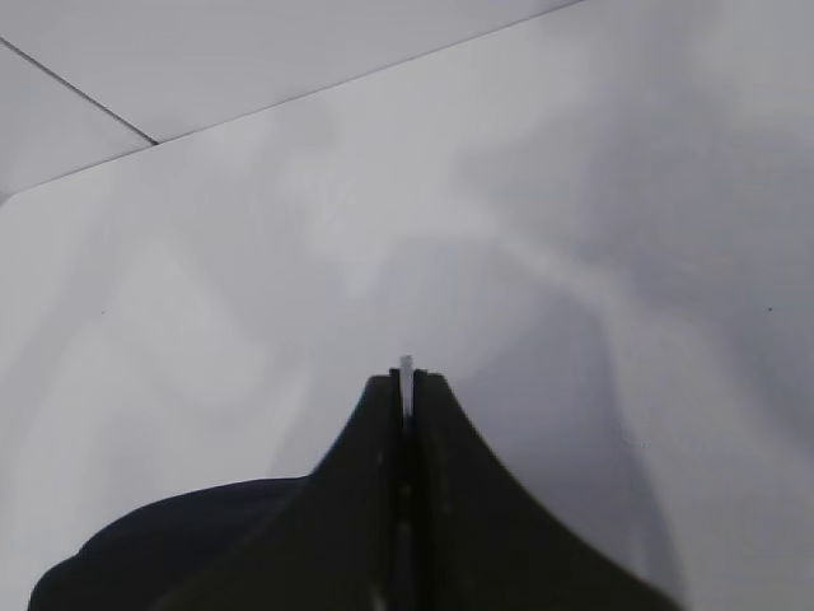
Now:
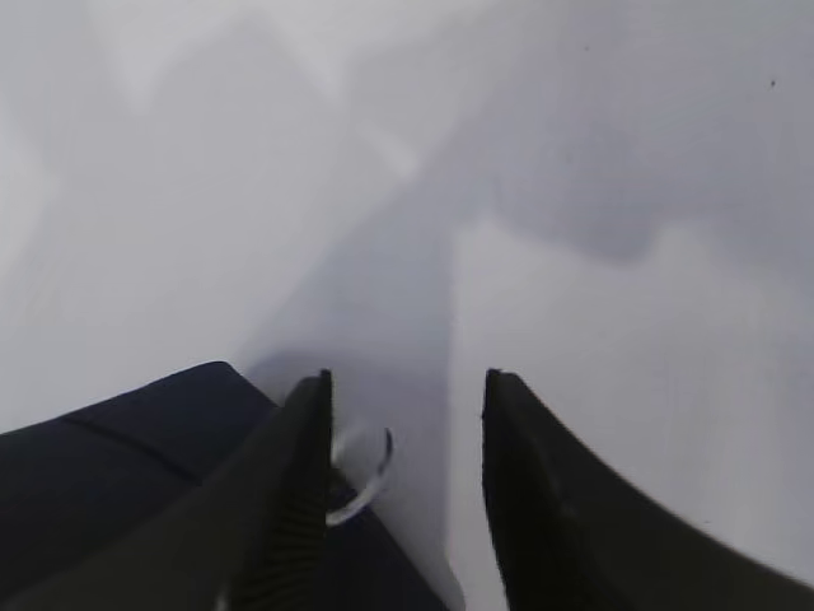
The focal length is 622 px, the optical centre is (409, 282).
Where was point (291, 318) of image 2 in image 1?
hidden
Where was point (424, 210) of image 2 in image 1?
[505, 387]
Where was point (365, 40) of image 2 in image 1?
[460, 263]
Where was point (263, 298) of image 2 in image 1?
hidden
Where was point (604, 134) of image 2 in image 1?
[639, 335]
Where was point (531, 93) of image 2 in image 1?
[583, 304]
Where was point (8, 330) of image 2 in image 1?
[166, 477]
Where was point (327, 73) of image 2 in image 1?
[431, 285]
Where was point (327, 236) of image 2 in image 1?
hidden
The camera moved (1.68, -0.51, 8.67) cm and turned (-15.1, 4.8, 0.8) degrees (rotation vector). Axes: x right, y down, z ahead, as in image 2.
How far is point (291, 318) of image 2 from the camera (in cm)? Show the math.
Match in image 1: hidden, so can't triangulate
Depth by eye: about 25.6 cm
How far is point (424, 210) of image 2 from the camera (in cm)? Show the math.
Match in image 1: (505, 387)
Lens distortion: small
Corrected for the turn = (505, 387) rotated by (15.1, -4.8, -0.8) degrees = (452, 221)
Shift in x = 452 - 424 = 28 px
Pixels from centre = 452 - 409 = 43 px
Depth = (focal length * move right - pixels from centre * move ahead) / shift = (622 * 1.68 - 43 * 8.67) / 28 = (1044.96 - 372.81) / 28 = 672.15 / 28 = 24.0 cm
